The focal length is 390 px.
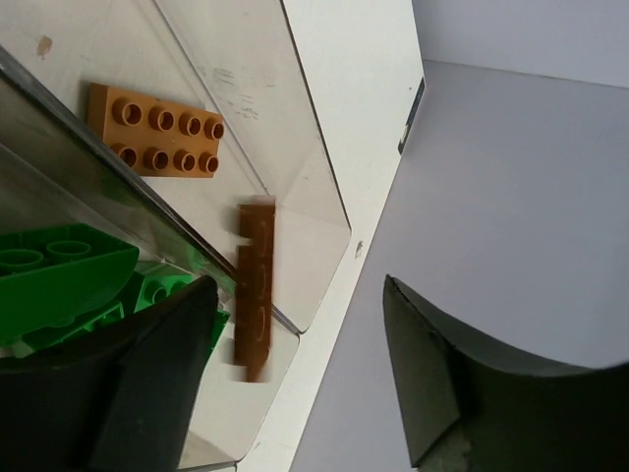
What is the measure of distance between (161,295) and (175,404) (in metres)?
0.073

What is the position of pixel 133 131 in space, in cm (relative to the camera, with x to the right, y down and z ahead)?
(-6.9, -4.2, 14.6)

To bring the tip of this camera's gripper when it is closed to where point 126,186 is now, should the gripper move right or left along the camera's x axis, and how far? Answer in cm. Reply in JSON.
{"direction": "left", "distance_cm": 4.0}

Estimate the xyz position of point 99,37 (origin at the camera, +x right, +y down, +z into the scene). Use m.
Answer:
(-0.075, -0.071, 0.133)

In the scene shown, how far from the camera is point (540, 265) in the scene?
19.47 inches

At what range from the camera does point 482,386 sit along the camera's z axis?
2.49 inches

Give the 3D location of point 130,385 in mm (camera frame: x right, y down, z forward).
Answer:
(-40, 31, 82)

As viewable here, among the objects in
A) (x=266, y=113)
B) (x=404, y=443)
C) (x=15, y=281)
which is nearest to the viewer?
(x=15, y=281)

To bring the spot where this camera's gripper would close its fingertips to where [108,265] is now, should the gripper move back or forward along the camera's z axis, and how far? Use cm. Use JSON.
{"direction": "back", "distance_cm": 2.2}

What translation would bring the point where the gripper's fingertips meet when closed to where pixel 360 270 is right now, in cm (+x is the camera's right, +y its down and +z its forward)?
(7.3, 2.6, 41.6)

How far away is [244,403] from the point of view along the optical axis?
23.4 centimetres

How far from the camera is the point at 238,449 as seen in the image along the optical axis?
0.220m

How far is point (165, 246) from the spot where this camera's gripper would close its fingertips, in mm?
57

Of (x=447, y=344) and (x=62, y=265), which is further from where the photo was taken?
(x=62, y=265)

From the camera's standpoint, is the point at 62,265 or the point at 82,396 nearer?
the point at 82,396

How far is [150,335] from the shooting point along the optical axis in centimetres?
9.1

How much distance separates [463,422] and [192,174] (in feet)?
0.502

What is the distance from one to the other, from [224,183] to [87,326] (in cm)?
10.9

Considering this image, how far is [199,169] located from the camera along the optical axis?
183 mm

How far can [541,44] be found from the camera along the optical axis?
46.2 centimetres

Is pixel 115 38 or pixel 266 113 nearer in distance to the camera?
pixel 115 38

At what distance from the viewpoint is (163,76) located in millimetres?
161

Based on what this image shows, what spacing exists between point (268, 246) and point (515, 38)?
48.6cm

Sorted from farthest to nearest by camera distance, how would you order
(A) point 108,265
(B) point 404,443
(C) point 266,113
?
(B) point 404,443
(C) point 266,113
(A) point 108,265

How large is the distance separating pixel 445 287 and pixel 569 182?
0.684ft

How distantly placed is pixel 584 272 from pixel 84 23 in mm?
554

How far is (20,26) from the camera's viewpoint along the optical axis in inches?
4.43
